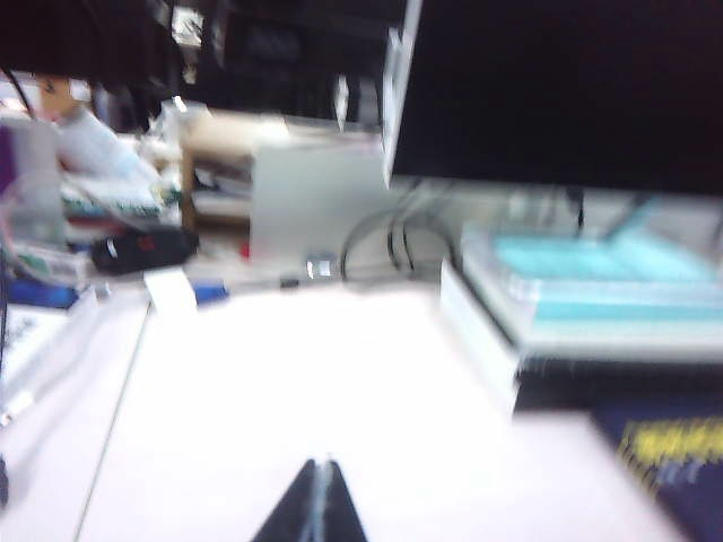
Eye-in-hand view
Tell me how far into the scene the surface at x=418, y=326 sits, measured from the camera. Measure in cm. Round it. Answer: 57
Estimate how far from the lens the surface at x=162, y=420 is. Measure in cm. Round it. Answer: 40
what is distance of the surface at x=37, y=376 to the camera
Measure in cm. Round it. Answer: 41
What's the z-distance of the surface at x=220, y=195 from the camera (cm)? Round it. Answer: 65
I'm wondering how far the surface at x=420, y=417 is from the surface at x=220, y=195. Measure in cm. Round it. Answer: 39
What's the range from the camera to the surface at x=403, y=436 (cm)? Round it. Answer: 41
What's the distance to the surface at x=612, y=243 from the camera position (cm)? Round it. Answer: 61
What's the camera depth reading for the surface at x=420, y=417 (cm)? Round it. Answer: 44
